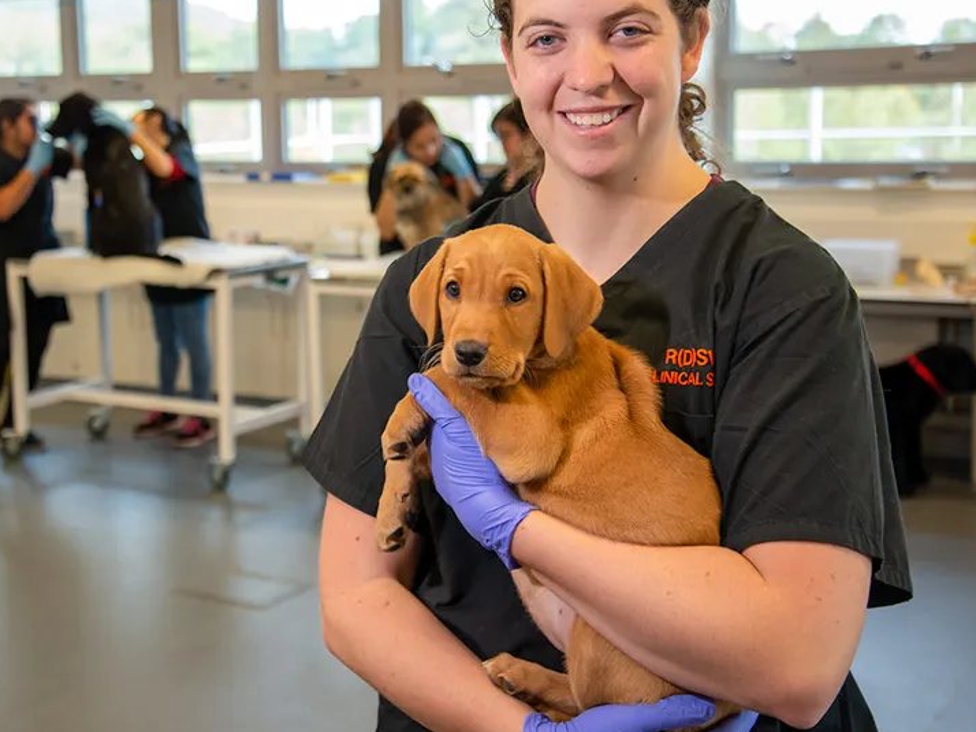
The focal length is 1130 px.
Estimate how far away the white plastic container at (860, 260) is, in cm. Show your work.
Edges: (822, 244), (899, 246)
Real size ≈ 32.6 cm
Apparent size = sqrt((899 - 822)^2 + (246 - 244)^2) = 77 px
Depth = focal length * real size / apparent size = 1130 * 32.6 / 77 = 478.4 cm
